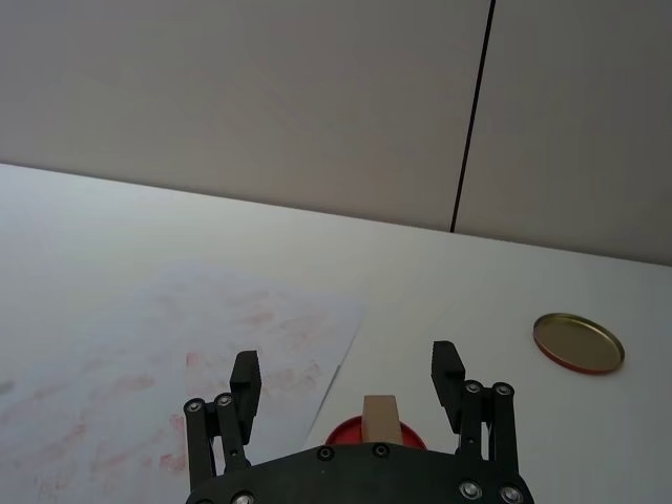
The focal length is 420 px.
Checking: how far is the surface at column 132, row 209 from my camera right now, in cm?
51.8
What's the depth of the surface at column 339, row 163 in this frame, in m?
0.488
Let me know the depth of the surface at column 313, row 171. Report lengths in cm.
50.3
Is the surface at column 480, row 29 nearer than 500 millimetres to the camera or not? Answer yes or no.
Yes
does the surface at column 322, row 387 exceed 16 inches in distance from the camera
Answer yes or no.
No
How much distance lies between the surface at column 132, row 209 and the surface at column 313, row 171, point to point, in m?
0.233
